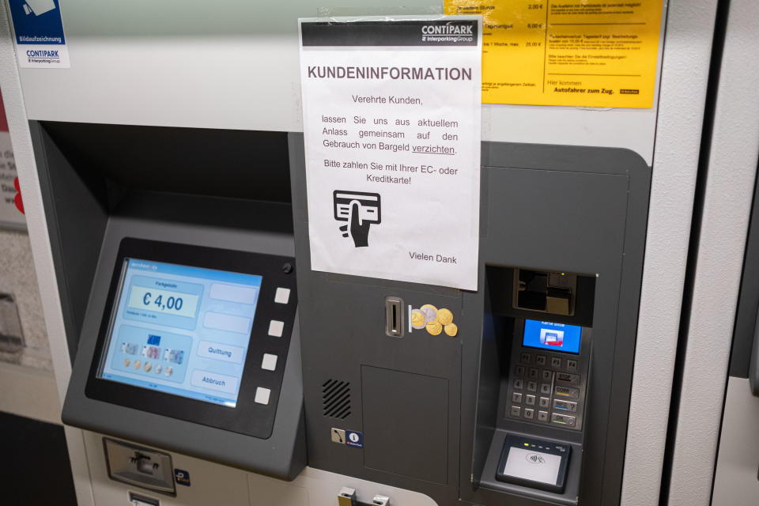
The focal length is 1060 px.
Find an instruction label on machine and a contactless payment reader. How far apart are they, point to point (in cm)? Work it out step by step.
Instruction label on machine: pixel (392, 146), depth ≈ 118.2 cm
Contactless payment reader: pixel (534, 463), depth ≈ 124.1 cm
Offset in the image plane ≈ 40.0 cm
Depth offset = 124.1 - 118.2 = 5.9 cm
Straight-line distance = √(offset in the image plane² + depth offset²) = √(40.0² + 5.9²) = 40.4 cm
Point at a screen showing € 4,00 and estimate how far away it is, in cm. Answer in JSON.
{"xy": [180, 330], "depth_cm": 141.3}
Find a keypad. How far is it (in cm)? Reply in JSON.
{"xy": [547, 390], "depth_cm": 126.9}
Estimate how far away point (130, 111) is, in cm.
129.4
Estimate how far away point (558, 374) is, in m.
1.27
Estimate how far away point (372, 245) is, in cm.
123.2
